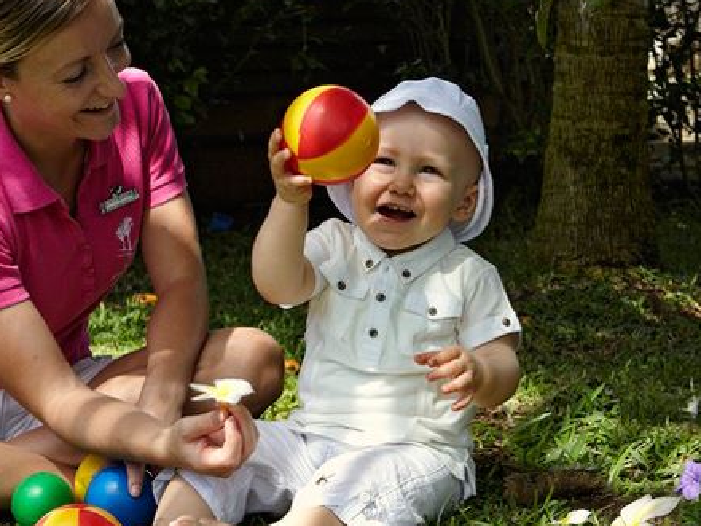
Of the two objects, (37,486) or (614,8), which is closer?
(37,486)

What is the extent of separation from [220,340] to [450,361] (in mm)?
789

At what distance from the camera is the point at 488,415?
137 inches

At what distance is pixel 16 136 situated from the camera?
9.43ft

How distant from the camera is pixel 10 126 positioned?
287 cm

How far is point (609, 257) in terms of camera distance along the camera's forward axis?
496cm

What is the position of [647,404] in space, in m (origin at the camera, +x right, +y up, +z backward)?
(0.73, -0.35, -3.40)

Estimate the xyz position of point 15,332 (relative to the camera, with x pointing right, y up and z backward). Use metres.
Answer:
(-0.65, -0.13, -2.67)

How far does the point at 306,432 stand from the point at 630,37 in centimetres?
248

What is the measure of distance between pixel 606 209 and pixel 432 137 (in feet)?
7.86

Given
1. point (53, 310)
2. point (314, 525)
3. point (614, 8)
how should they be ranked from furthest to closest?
1. point (614, 8)
2. point (53, 310)
3. point (314, 525)

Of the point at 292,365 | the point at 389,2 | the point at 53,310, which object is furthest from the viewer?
the point at 389,2

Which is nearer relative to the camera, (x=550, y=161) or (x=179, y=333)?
(x=179, y=333)

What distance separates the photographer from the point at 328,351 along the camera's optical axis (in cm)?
283

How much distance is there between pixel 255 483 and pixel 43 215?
2.32 ft

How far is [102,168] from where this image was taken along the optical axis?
117 inches

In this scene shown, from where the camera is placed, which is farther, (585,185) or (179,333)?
(585,185)

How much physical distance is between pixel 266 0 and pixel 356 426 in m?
3.93

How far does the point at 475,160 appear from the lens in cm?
273

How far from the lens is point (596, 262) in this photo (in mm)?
4956

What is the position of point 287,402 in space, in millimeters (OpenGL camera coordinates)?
(-164, -363, -3611)

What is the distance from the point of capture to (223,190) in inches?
270

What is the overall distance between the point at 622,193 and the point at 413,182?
7.83 feet
